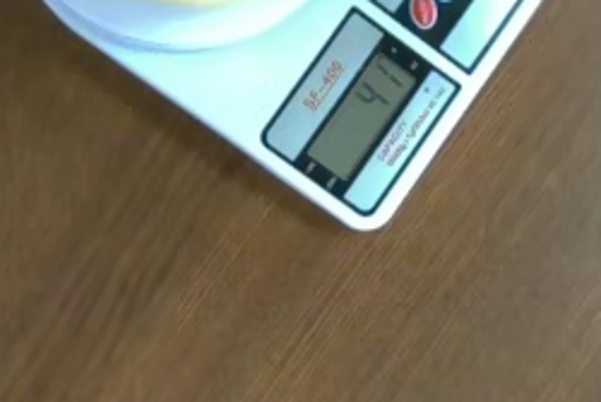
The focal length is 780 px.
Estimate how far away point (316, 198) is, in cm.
31.6
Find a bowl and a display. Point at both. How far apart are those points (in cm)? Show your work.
Bowl: pixel (157, 18), depth ~ 28.2 cm
Display: pixel (376, 95), depth ~ 32.0 cm
Difference in the image plane ~ 8.4 cm
Depth difference = 32.0 - 28.2 = 3.8 cm
Distance = sqrt(difference in the image plane**2 + depth difference**2) = sqrt(8.4**2 + 3.8**2) = 9.2 cm
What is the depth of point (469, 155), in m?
0.337
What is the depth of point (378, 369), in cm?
32.7
